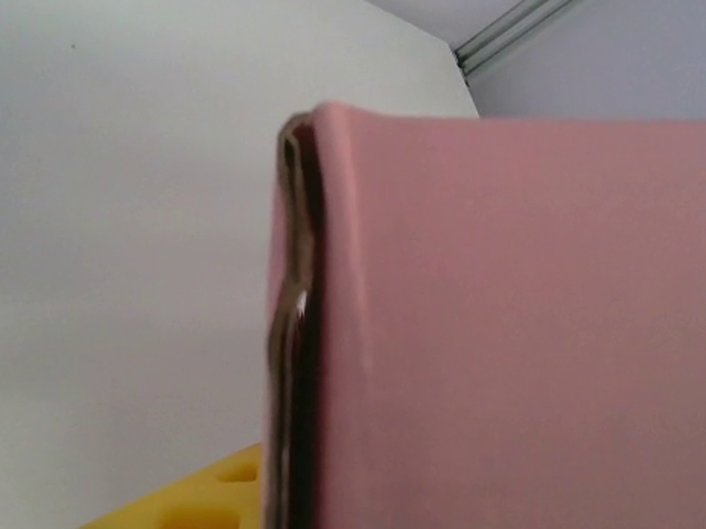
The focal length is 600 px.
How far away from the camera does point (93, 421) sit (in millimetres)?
244

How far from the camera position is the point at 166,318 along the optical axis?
0.291 metres

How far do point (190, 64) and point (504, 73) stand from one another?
1.777ft

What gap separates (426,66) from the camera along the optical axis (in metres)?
0.671

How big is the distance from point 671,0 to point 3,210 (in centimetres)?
71.4

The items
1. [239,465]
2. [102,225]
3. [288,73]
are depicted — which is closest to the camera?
[239,465]

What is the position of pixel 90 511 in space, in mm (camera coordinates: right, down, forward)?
(-104, 98, 229)

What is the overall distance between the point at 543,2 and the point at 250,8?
45.3 centimetres

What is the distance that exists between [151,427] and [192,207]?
0.128 metres

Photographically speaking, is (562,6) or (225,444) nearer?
(225,444)

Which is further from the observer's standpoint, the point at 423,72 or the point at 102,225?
the point at 423,72

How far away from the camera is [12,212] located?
25.2cm

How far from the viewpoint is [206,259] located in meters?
0.326

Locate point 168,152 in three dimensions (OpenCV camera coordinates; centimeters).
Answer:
(-10.7, -6.4, 33.5)

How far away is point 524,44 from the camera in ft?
2.590

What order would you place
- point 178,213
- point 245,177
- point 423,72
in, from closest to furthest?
point 178,213 → point 245,177 → point 423,72

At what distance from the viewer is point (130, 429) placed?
255 mm

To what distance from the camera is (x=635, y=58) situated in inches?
27.72

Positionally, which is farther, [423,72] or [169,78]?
[423,72]

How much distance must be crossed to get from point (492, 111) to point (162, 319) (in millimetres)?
647

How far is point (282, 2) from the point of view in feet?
1.626

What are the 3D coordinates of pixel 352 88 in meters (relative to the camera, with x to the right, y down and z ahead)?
(-0.001, -0.155, 0.525)

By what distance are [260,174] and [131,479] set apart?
20.9cm
